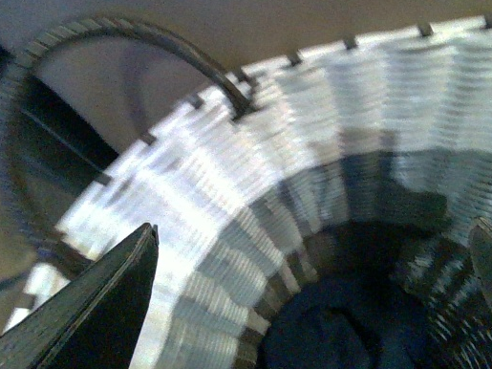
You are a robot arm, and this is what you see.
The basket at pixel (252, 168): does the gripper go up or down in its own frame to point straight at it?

down

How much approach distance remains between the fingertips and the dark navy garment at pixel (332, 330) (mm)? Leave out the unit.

193

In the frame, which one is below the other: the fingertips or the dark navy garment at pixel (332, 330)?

the dark navy garment at pixel (332, 330)

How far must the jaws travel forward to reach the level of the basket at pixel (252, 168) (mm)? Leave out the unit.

169

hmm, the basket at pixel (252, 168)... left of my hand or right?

left

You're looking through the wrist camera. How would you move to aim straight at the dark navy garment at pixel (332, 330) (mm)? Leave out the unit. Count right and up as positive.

[+62, -332]

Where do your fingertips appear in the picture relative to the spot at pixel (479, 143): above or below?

below

